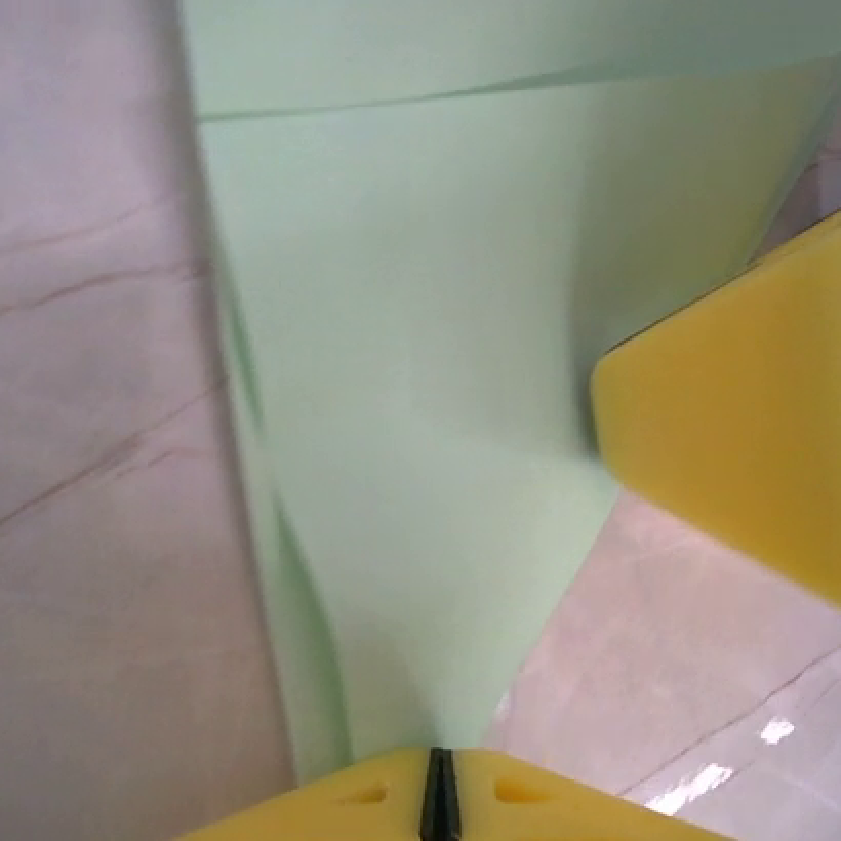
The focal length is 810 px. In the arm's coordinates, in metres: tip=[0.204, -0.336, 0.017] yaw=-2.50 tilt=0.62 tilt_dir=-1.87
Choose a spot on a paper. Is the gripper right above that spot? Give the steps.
Paper: pixel (435, 259)
Going straight down, the gripper lands at: (427, 782)
Offset right in the image ≈ 0.000 m
Offset up in the image ≈ 0.060 m
Image right, in the arm's axes = (cos(yaw), sin(yaw)) = (cos(-2.50), sin(-2.50)) = (-0.801, -0.598)
Image up, in the arm's axes = (-sin(yaw), cos(yaw)) = (0.598, -0.801)
Move = offset right · image right + offset up · image up = 0.000 · (-0.801, -0.598) + 0.060 · (0.598, -0.801) = (0.036, -0.048) m
Target = tip + move = (0.204, -0.336) + (0.036, -0.048) = (0.240, -0.384) m
Length of the move = √(0.036² + (-0.048)²) = 0.060 m
Lined up (within 0.02 m)? 0.060 ≥ 0.02, so no
